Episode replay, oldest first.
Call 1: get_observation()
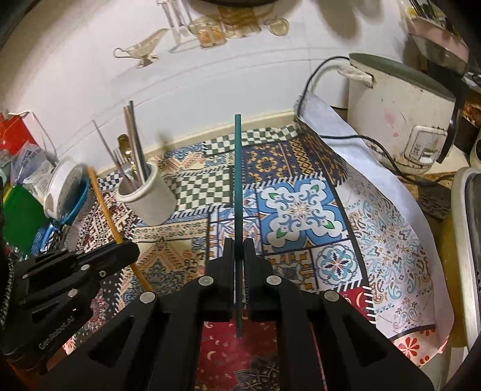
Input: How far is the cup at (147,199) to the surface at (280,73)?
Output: Straight line: 373mm.
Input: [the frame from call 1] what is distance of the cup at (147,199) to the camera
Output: Approximately 282mm.
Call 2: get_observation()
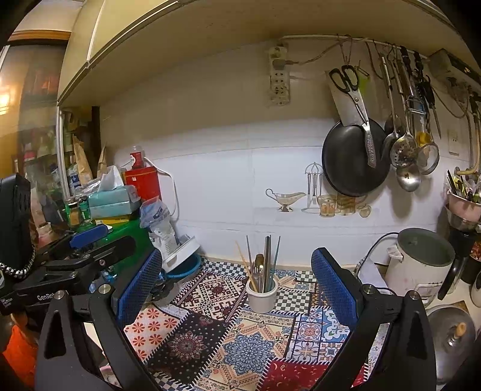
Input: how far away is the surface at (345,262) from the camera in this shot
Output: 579mm.
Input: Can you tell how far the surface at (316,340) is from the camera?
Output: The surface at (316,340) sits about 350mm away.
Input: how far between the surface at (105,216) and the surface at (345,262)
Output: Approximately 940mm.
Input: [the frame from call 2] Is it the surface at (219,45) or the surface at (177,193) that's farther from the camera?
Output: The surface at (177,193) is deeper.
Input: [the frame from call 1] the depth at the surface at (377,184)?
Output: Estimated at 249mm.
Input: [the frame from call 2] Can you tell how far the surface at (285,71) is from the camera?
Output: Somewhere near 450mm.
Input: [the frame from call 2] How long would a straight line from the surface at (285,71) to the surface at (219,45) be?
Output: The distance is about 247mm.
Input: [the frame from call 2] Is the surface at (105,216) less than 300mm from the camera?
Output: No
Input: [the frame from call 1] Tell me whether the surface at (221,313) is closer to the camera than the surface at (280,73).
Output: Yes
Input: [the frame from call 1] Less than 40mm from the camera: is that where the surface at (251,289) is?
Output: No
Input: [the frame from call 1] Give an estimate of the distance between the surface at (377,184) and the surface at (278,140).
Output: ~240mm
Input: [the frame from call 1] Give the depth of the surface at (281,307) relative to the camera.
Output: Somewhere near 61mm.
